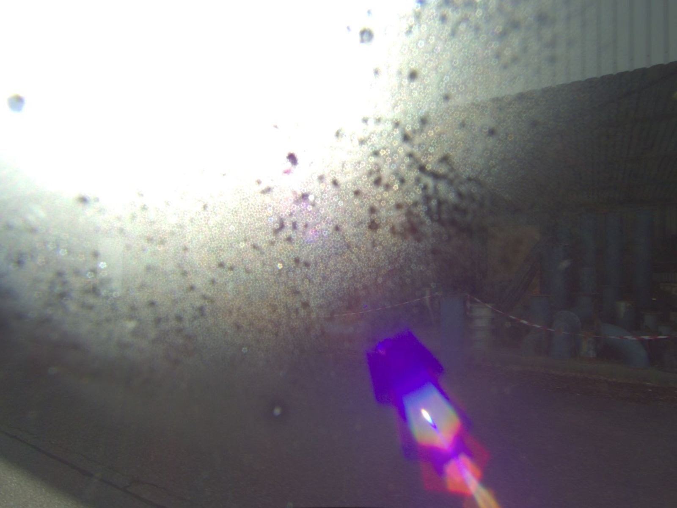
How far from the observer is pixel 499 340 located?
24.1 ft

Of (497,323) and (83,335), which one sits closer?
(497,323)

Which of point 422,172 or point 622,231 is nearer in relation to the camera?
point 622,231

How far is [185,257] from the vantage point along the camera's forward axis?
1055 cm

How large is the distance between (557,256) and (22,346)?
10.3 metres

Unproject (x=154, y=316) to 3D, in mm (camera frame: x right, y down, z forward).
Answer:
(-4151, 1358, 9348)

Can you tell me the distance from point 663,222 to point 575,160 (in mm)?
6582

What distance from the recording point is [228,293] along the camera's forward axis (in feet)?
29.5

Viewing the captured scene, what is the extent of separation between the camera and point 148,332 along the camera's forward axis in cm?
899

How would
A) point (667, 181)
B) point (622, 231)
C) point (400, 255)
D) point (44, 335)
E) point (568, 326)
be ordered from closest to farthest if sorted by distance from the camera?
point (568, 326) < point (622, 231) < point (44, 335) < point (667, 181) < point (400, 255)

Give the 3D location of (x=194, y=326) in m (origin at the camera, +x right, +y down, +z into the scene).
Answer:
(-3.05, 1.48, 8.79)

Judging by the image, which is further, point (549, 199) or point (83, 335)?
point (549, 199)

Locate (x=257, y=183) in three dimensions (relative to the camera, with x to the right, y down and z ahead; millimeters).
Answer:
(-3506, -2924, 17979)

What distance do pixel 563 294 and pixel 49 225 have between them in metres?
36.9

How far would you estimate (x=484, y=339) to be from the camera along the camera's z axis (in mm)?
7058

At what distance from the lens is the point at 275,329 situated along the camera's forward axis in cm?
868

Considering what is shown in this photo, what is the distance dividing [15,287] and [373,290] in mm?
17195

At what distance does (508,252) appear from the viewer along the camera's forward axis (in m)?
13.5

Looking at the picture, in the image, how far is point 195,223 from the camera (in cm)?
1308

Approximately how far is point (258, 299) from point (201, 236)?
3895 mm

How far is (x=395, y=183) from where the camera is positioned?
16.6m

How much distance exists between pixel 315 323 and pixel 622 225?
6.51m

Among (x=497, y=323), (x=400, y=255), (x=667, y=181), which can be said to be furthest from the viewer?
(x=400, y=255)
